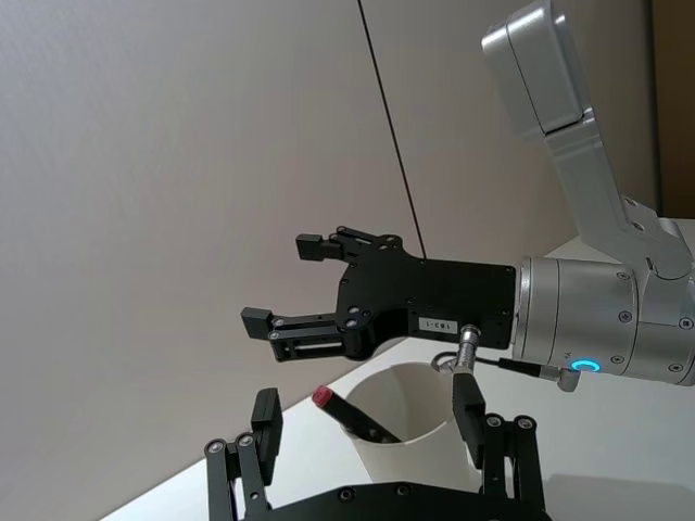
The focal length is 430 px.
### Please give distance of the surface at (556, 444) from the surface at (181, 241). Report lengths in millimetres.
389mm

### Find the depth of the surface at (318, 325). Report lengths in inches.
9.0in

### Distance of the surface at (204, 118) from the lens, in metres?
0.425m

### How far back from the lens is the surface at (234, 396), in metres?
0.473m

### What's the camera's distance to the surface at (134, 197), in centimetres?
40.3cm

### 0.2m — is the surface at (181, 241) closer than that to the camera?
No

